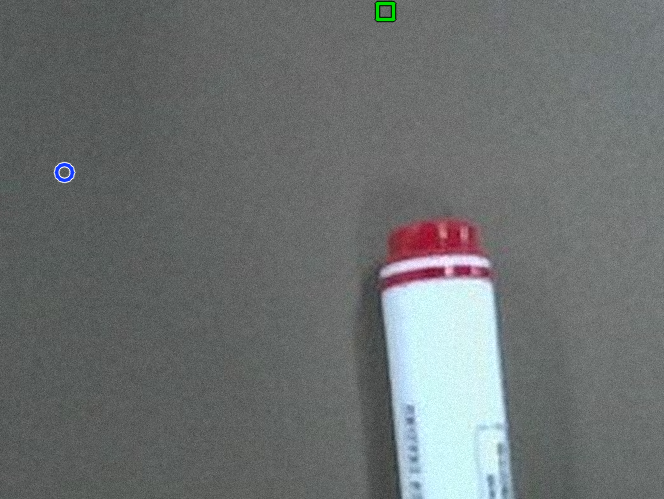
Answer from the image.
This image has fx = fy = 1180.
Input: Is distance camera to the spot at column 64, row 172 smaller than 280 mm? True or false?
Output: true
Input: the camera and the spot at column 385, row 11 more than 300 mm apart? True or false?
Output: false
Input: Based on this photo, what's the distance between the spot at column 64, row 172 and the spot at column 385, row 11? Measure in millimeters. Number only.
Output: 54
